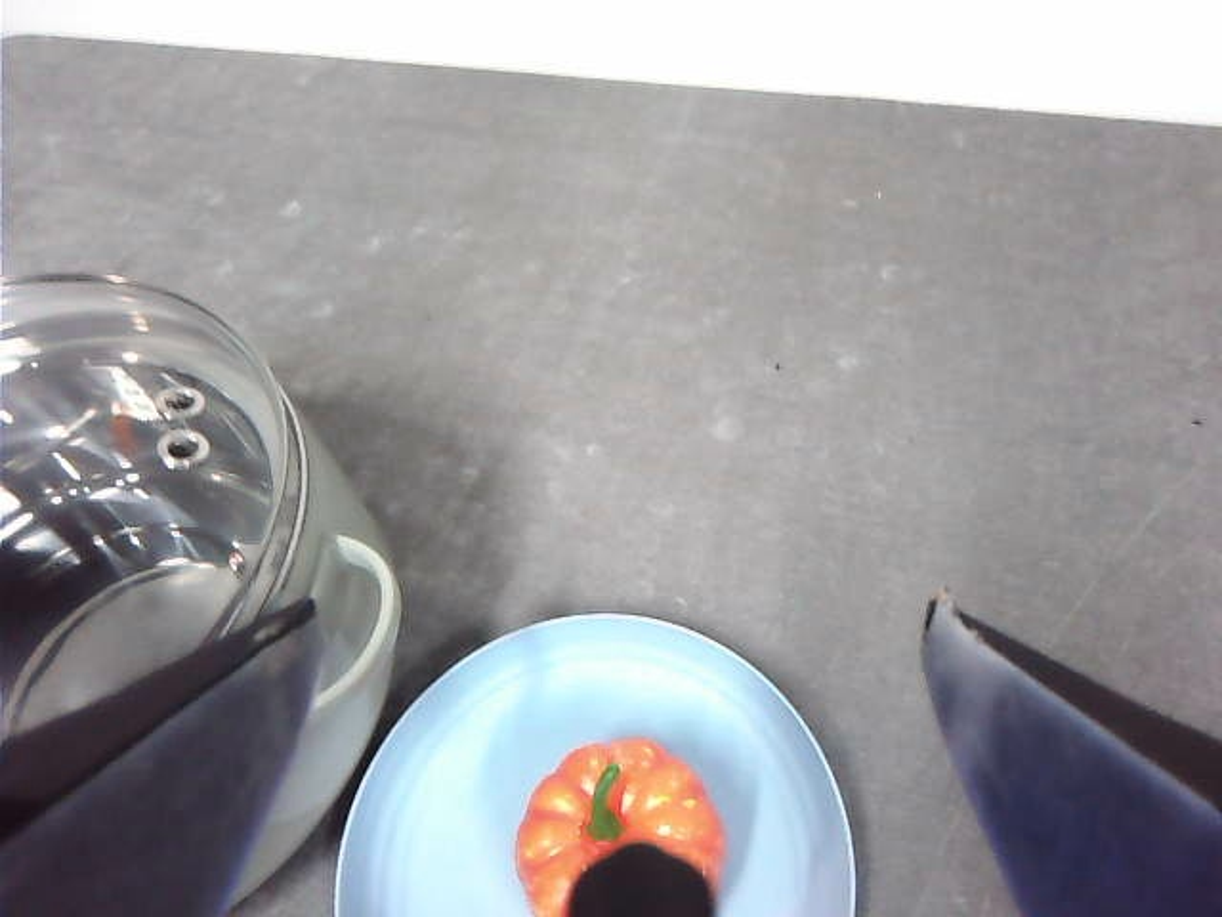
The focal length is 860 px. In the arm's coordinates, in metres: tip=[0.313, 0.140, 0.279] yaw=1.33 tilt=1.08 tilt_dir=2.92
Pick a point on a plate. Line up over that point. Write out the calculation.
Plate: at (518, 747)
Where the gripper would land: below the picture
Error right in the picture ≈ -0.055 m
Error up in the picture ≈ 0.082 m
Picture right, in the arm's axes = (cos(yaw), sin(yaw)) = (cos(1.33), sin(1.33)) = (0.238, 0.971)
Picture up, in the arm's axes = (-sin(yaw), cos(yaw)) = (-0.971, 0.238)
Move = error right · picture right + error up · picture up = -0.055 · (0.238, 0.971) + 0.082 · (-0.971, 0.238) = (-0.093, -0.034) m
Target = tip + move = (0.313, 0.140) + (-0.093, -0.034) = (0.220, 0.106) m
Distance to move = √((-0.093)² + (-0.034)²) = 0.099 m
Lined up already (within 0.02 m)? 0.099 ≥ 0.02, so no
